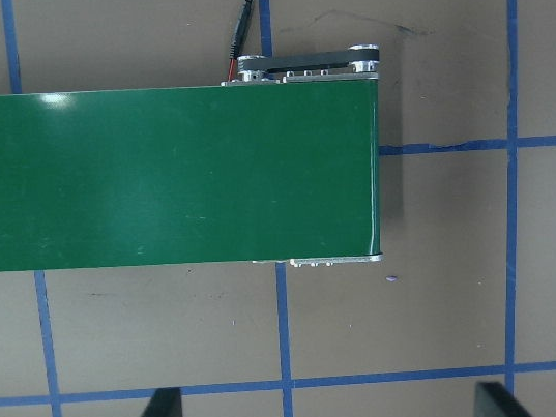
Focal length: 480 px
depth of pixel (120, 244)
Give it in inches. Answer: ~16.4 inches
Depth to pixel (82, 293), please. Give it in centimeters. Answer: ~49.8 centimeters
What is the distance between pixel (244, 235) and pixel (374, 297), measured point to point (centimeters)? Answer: ~17.0 centimeters
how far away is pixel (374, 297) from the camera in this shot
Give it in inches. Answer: ~19.6 inches
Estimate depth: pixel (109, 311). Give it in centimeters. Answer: ~50.0 centimeters
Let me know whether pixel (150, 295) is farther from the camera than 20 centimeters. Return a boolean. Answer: true
